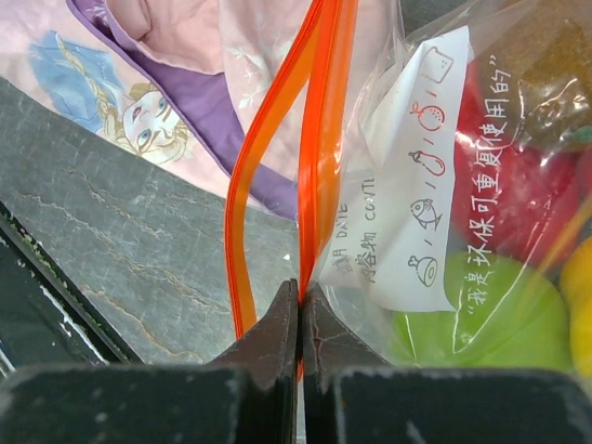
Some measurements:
How far is pixel (129, 296) from me, looking through this camera (centimeters)?

30.8 centimeters

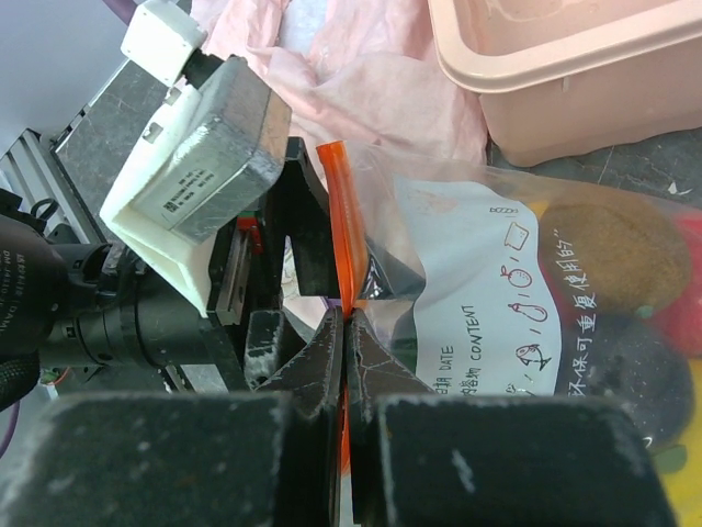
How far is pixel (147, 67) from me, looking through this camera (centimeters)?

13.4 centimeters

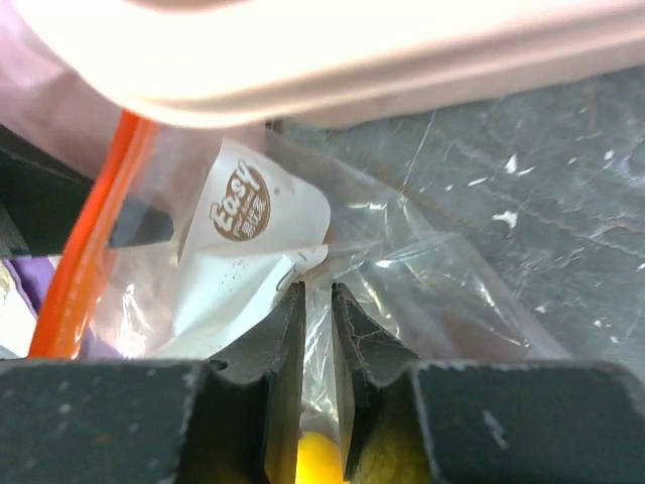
How far is pixel (332, 198) from me, looking through this camera (centimeters)?

19.6 centimeters

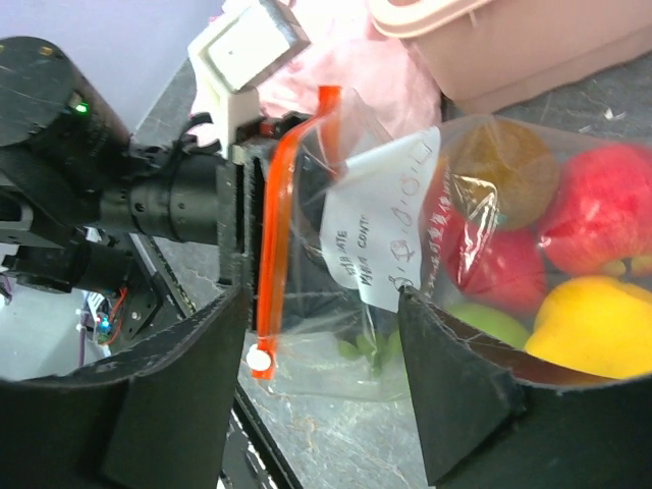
How far is pixel (530, 418) from me, looking through this camera (centimeters)?

5.5 centimeters

